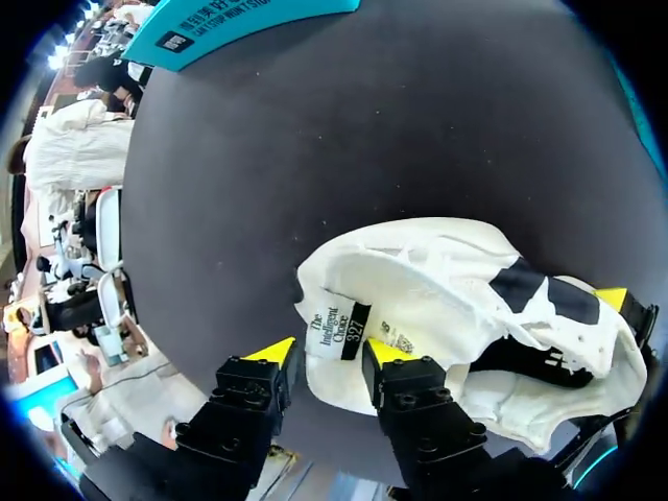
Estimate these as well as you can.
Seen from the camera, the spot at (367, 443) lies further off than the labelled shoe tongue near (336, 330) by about 10 cm.
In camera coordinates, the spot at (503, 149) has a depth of 12 cm.
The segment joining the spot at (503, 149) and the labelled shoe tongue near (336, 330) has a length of 18 cm.
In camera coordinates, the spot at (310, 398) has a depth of 22 cm.
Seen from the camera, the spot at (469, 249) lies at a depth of 9 cm.
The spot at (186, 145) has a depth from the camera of 23 cm.
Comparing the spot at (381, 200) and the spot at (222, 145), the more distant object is the spot at (222, 145).
